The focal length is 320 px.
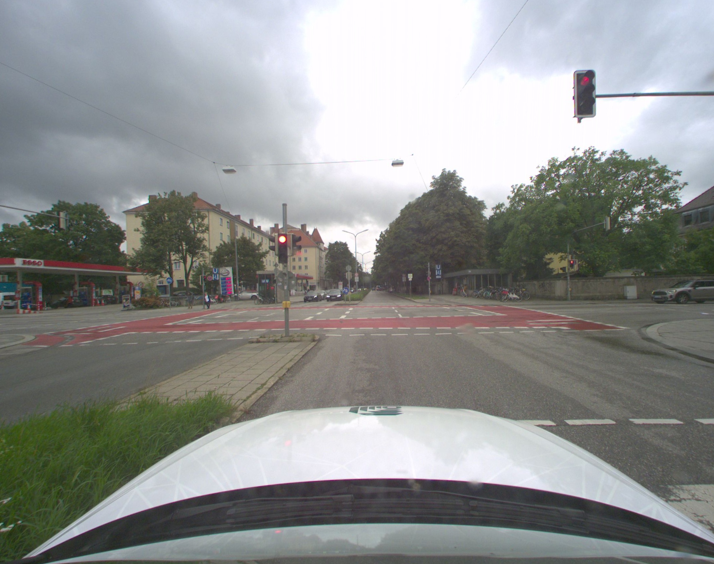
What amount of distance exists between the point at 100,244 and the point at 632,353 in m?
76.7

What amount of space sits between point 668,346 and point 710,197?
159ft

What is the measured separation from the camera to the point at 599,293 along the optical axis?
25.4 m

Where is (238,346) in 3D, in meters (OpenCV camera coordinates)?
(-3.20, 1.75, 8.79)

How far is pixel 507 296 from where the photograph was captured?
86.8 ft

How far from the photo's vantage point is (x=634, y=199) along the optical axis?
25.1m

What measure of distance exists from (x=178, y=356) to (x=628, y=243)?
3248cm

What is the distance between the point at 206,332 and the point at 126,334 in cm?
344

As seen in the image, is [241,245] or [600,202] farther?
[241,245]

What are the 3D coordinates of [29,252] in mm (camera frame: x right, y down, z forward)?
(-55740, -4950, 57008)

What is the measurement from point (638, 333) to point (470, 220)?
41.2 metres

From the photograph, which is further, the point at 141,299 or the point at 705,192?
the point at 705,192

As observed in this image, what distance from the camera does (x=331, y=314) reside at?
18610mm

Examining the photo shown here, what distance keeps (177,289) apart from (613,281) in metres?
59.8

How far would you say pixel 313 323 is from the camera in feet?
46.0

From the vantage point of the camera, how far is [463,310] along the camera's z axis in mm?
18635

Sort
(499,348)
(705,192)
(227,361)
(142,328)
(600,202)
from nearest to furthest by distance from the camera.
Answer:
(227,361), (499,348), (142,328), (600,202), (705,192)

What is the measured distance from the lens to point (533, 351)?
280 inches

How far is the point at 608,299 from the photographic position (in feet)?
81.2

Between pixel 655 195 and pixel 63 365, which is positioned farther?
pixel 655 195

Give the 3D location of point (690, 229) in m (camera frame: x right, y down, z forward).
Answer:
(39.48, -6.09, 35.83)

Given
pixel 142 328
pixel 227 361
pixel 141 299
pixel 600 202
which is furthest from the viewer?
pixel 141 299

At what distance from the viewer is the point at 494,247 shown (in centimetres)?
3812
